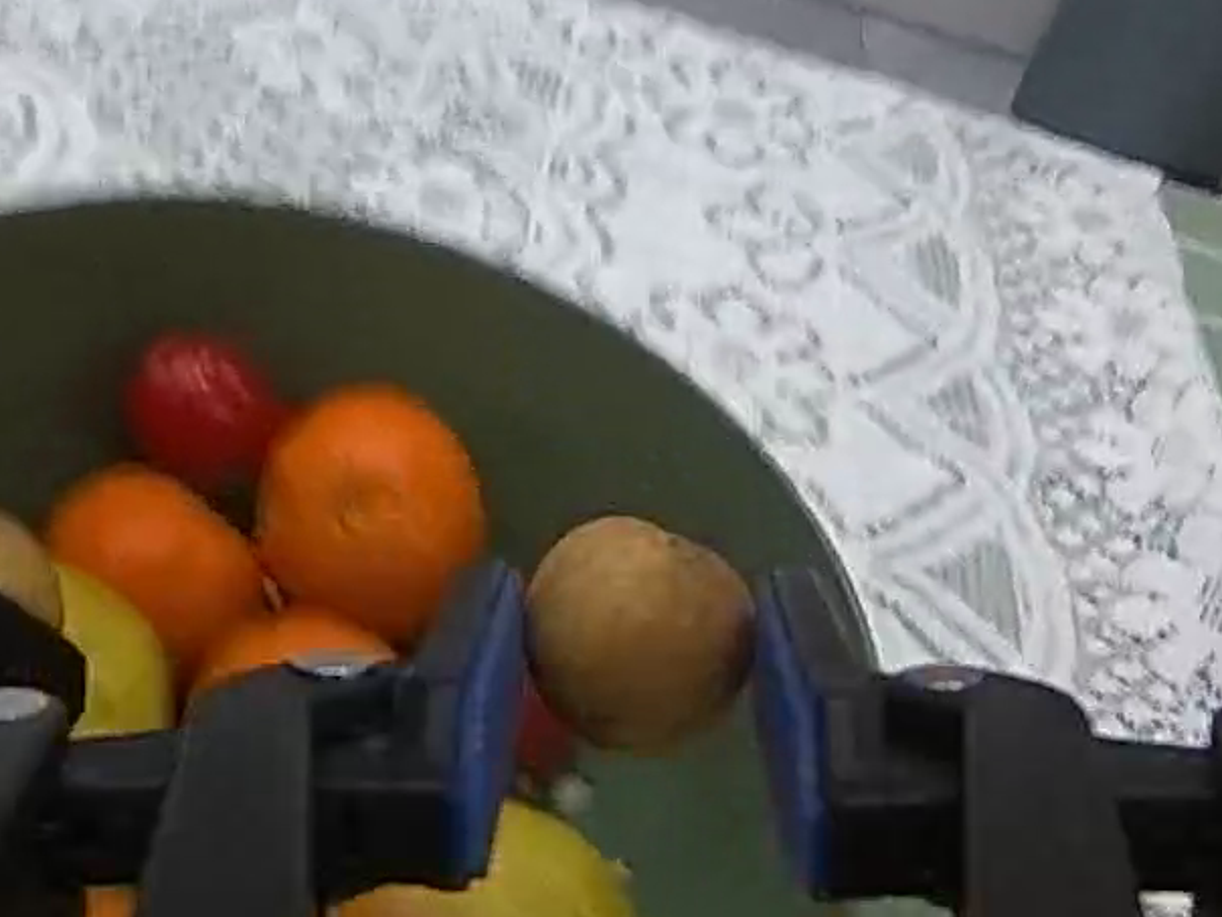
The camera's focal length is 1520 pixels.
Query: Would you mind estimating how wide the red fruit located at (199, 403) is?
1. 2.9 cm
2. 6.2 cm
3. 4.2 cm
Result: 1
